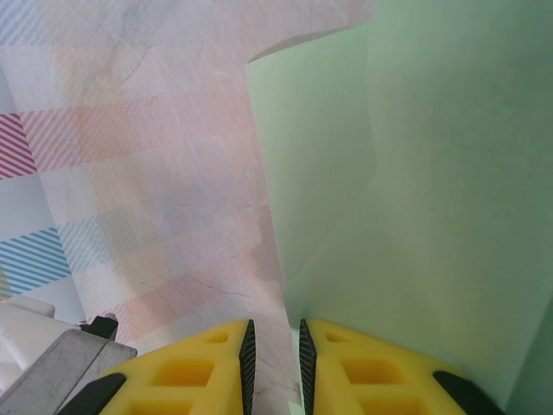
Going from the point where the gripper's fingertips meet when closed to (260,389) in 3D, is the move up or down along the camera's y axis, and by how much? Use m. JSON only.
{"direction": "down", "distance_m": 0.035}

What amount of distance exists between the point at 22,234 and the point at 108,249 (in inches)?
13.47

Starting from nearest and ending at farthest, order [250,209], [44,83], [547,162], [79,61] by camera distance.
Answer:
1. [547,162]
2. [250,209]
3. [79,61]
4. [44,83]

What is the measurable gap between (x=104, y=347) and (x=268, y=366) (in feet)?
0.182

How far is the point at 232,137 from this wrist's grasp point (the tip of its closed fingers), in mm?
57

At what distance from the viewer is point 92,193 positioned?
0.809ft

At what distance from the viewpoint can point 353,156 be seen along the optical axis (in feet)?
0.222

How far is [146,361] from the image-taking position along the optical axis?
67 mm

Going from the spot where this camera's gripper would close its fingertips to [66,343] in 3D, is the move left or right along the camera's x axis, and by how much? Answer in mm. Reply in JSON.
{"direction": "left", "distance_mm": 65}

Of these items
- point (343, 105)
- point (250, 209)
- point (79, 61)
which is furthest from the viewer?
point (79, 61)

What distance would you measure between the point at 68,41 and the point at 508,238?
222 millimetres

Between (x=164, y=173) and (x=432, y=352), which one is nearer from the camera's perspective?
(x=432, y=352)

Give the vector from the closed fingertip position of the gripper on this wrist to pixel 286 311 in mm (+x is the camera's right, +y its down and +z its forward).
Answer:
(3, -4, 10)

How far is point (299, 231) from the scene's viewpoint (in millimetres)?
87

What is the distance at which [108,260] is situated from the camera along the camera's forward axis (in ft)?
0.903

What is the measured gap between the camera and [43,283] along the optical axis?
20.96 inches

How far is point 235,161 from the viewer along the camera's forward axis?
3.90 inches

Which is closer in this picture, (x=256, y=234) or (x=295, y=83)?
(x=295, y=83)

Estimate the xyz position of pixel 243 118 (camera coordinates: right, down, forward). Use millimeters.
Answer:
(-8, -24, 90)

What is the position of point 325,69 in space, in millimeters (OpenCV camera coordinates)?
(10, -27, 67)

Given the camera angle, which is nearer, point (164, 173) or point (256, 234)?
point (256, 234)

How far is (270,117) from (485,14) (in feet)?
0.155

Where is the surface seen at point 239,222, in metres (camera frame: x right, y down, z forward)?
(-0.010, 0.004, 0.107)

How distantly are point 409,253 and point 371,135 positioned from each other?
0.93 inches

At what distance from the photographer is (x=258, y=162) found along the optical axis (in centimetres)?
9.1

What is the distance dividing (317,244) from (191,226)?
68mm

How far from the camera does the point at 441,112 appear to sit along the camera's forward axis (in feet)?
0.174
